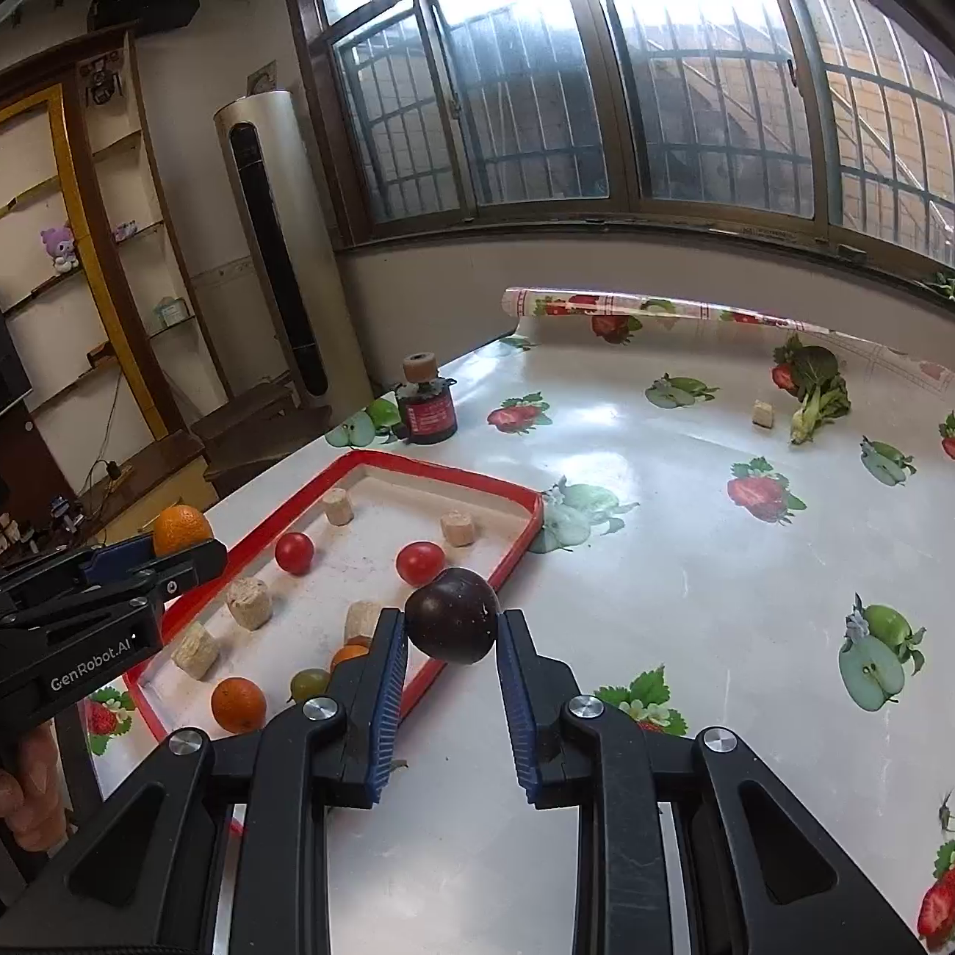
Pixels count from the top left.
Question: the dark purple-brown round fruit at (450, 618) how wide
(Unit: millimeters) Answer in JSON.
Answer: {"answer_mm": 27}

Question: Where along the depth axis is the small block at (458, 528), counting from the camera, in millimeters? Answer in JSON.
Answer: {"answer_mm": 332}

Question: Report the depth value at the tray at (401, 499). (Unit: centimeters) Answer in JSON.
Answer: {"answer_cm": 40.0}

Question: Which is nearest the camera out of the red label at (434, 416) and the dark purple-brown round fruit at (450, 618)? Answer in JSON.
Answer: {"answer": "dark purple-brown round fruit"}

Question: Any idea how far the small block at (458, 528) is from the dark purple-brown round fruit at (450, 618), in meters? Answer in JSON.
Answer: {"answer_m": 0.215}

